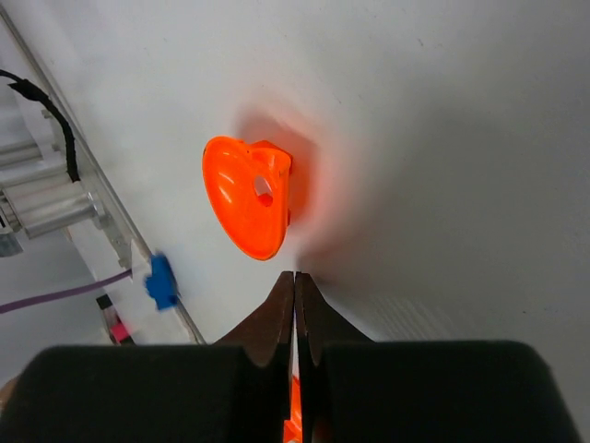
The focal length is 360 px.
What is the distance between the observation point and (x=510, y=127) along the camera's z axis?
0.071m

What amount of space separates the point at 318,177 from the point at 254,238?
34 mm

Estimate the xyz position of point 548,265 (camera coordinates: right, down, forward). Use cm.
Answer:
(5.2, 0.8, 7.6)

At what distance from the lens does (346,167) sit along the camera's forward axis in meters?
0.110

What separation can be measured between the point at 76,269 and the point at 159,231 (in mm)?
1008

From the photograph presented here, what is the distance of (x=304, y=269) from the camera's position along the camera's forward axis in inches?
5.95

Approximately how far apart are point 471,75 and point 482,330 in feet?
0.210

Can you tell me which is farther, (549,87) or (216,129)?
(216,129)

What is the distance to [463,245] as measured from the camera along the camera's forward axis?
0.090m

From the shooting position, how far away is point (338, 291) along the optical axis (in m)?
0.139

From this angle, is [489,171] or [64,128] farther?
[64,128]

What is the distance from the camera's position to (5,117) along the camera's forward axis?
64.3cm

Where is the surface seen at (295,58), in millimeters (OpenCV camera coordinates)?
(-2, -49, 107)

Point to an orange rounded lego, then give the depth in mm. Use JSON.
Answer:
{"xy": [244, 196], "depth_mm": 135}

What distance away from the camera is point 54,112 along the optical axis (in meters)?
0.360

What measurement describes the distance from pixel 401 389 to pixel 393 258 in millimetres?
81

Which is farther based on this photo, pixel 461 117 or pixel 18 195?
pixel 18 195

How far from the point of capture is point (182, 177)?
0.697 ft
